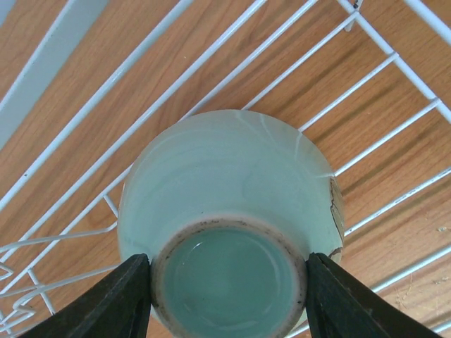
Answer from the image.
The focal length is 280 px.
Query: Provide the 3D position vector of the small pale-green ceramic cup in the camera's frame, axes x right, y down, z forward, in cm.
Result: (0.2, 0.9, 9.0)
